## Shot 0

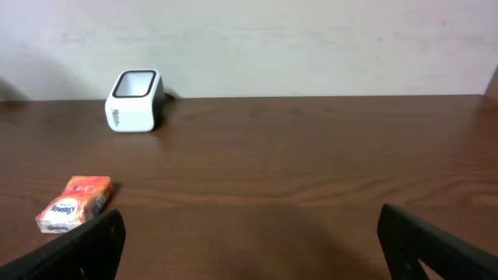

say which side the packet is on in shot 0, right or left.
left
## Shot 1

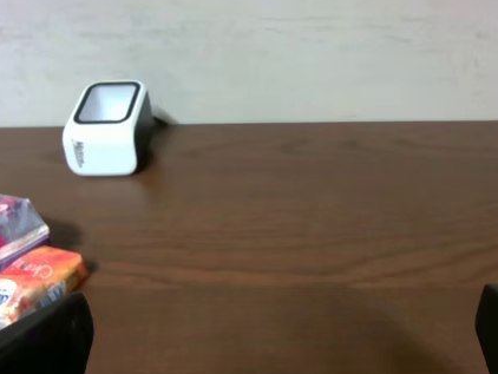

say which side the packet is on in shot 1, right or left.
left
